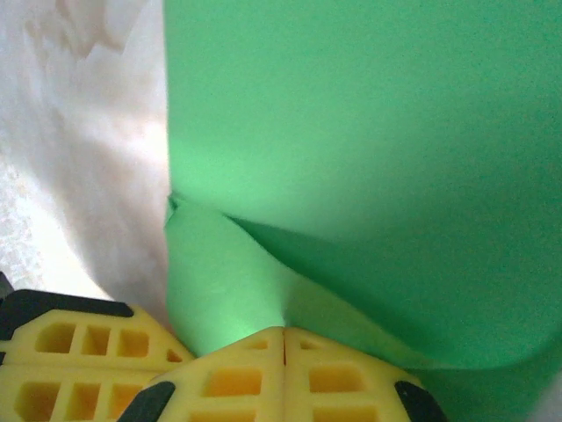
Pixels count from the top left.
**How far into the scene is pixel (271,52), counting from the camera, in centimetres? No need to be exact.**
7 cm

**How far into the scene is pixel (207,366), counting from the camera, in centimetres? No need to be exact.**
7 cm

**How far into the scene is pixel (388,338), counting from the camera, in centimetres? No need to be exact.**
7 cm

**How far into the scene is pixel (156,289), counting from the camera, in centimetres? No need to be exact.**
14 cm

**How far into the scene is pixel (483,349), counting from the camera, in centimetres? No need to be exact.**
6 cm

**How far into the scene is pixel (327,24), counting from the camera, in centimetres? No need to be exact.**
6 cm

